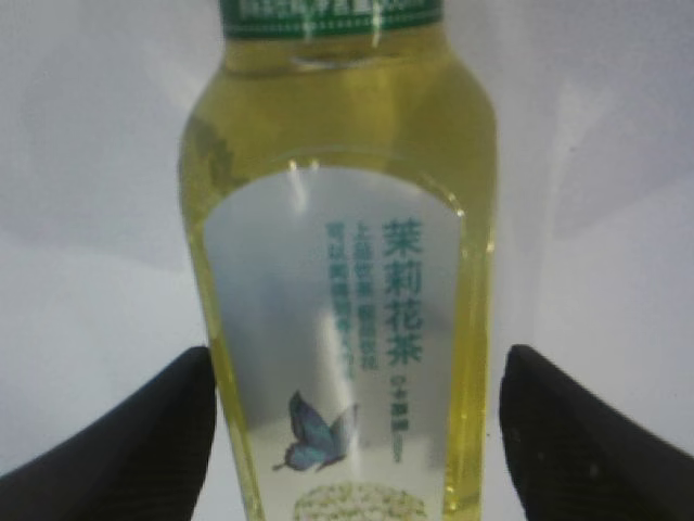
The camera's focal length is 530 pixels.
Q1. If I'm looking through this camera, how far away is the bottle at (348, 217)?
A1. 8.3 centimeters

Q2. Tell me the distance from the viewpoint to the surface at (129, 377).
A2. 18.1 centimeters

Q3. Find the depth of the surface at (138, 280).
A3. 16.3 centimeters

Q4. Is the surface at (195, 372) or is the surface at (478, 107) the farther one from the camera?
A4. the surface at (478, 107)

Q5. Which is nearer to us in this shot, the surface at (77, 204) or the surface at (408, 306)?
A5. the surface at (408, 306)

Q6. The surface at (56, 245) — depth?
A6. 15.9 centimeters

Q7. Using depth, how far is the surface at (408, 306) from the bottle at (348, 217)?
A7. 1.9 centimeters

Q8. Between the surface at (195, 372) and the surface at (129, 377), what's the distance?
A8. 9.0 centimeters

